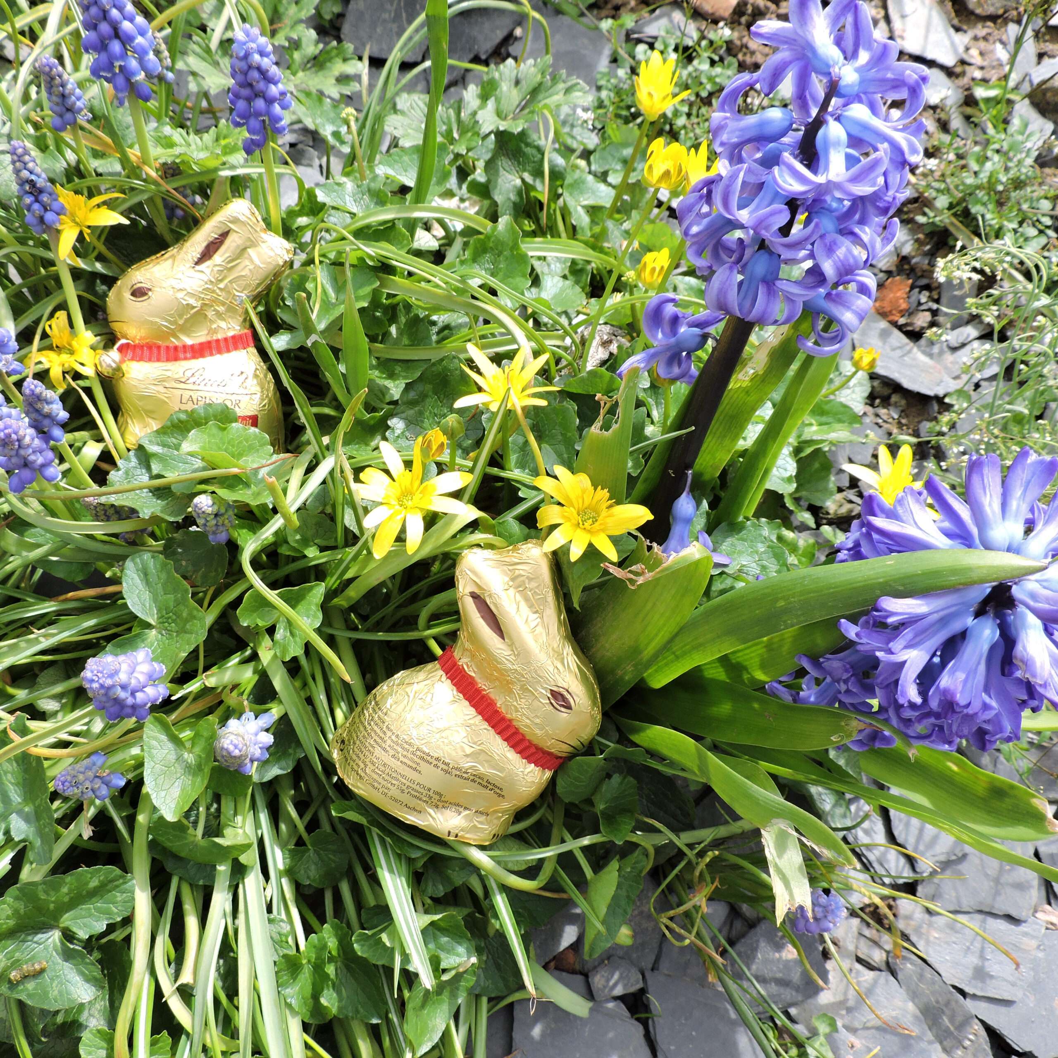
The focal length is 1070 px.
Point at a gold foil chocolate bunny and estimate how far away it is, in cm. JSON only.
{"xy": [477, 707], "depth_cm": 37.4}
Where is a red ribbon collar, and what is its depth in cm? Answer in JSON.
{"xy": [184, 348], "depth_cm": 40.3}
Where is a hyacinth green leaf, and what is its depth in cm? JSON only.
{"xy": [823, 600], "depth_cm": 32.6}
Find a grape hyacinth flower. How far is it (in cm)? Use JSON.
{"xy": [256, 89], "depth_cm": 38.1}
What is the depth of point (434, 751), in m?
0.370
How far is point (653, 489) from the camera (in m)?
0.418
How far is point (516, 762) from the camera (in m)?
0.377
